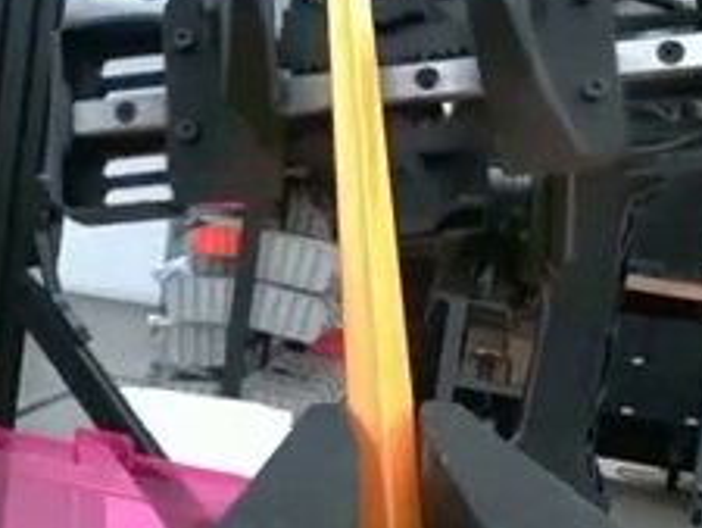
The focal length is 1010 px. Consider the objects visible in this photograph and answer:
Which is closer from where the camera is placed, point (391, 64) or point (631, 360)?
point (391, 64)

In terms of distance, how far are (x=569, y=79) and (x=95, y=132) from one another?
0.124 meters

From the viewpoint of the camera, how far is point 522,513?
0.079 meters

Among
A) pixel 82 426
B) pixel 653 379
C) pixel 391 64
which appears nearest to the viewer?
pixel 391 64

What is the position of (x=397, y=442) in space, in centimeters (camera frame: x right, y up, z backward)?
(0.4, -1.8, -10.2)

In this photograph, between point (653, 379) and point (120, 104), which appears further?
point (653, 379)

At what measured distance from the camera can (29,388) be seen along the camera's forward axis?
64.9cm

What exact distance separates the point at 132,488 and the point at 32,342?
0.121 metres

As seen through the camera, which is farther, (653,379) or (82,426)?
(653,379)

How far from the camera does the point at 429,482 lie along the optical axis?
0.092 m

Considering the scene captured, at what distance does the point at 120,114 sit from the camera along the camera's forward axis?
0.274 metres

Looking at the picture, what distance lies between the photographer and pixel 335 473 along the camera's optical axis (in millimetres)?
86

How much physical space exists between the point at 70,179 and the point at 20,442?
1.234 ft

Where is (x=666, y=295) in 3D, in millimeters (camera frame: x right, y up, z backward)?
(1222, -124, -4045)

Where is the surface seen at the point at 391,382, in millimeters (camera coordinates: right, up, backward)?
(4, -13, -108)

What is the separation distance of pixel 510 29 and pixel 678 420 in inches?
163.54

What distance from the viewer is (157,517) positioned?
1.924ft

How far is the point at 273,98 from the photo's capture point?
21.7cm

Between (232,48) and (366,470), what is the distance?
12.3 centimetres

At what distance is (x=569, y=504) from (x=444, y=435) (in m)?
0.018

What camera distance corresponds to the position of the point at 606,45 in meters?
0.247

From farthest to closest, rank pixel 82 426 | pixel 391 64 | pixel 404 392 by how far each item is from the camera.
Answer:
1. pixel 82 426
2. pixel 391 64
3. pixel 404 392

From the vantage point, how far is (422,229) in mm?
284
